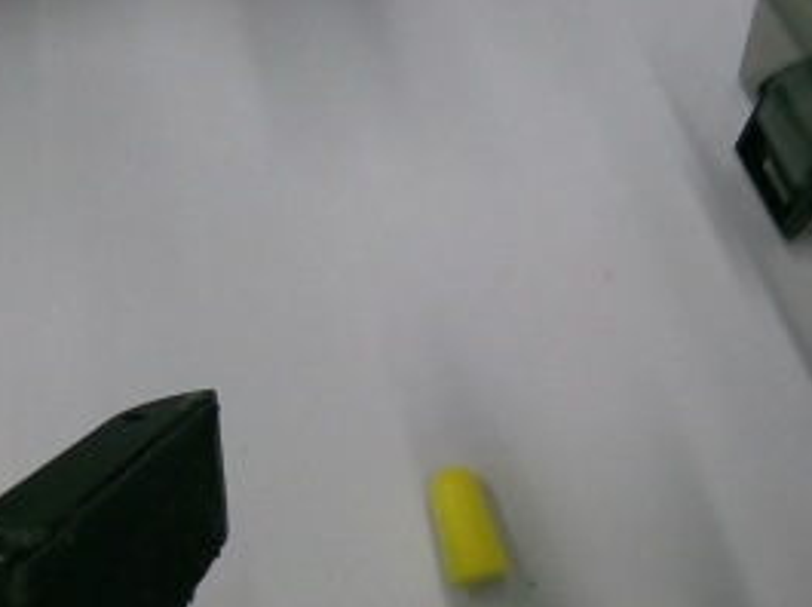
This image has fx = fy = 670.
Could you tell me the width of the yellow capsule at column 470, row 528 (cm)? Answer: 1.1 cm
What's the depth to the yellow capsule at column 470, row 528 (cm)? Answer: 13.5 cm
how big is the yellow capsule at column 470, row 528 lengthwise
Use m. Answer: 0.025 m
